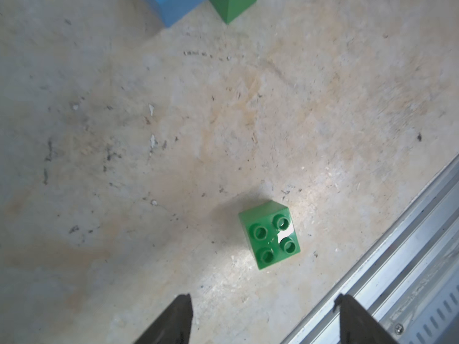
Relative to my fingers, the metal rail near 436,244 is on my right.
The left/right gap between the gripper fingers and the loose green brick near 269,236 measures 0.3 inches to the right.
Looking through the camera, the loose green brick near 269,236 is about 5.3 inches away.
